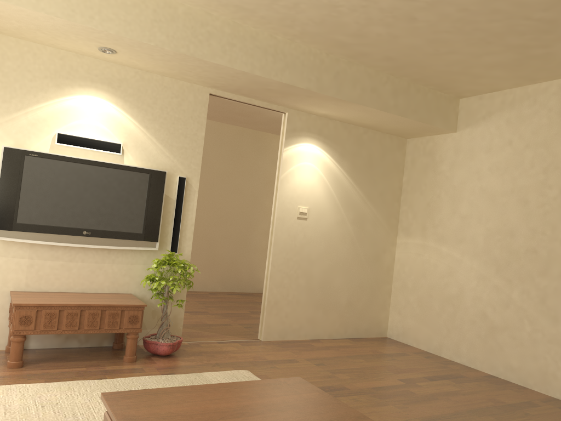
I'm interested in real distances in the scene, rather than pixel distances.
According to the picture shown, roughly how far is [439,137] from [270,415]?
4.68 meters

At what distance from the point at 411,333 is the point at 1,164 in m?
4.76

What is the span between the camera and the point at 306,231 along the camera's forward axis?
5.61 metres

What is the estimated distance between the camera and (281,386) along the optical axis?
97.0 inches

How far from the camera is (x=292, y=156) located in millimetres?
5485

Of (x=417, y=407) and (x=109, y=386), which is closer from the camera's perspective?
(x=109, y=386)

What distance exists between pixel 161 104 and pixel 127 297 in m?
1.85

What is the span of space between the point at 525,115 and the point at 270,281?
10.4ft

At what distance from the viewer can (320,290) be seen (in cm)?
574

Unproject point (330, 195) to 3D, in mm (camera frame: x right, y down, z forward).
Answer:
(596, -172, 5772)

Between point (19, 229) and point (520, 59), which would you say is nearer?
point (19, 229)

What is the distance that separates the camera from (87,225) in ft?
14.0

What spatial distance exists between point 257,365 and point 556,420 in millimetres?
2475

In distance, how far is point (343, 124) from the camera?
584 cm

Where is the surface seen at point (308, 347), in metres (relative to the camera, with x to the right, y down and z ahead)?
(0.31, 1.49, 5.29)

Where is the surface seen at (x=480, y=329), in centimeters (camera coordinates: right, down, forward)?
(212, 127, 517)

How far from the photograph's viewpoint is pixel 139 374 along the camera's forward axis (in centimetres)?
385

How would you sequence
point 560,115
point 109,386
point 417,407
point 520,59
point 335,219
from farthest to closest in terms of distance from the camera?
point 335,219 → point 560,115 → point 520,59 → point 417,407 → point 109,386

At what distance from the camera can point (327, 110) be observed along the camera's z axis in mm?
5341

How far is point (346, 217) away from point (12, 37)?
3.87 m

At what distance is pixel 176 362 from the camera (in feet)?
13.9

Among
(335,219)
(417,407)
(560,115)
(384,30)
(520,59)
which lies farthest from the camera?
(335,219)

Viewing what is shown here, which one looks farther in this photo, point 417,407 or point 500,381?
point 500,381
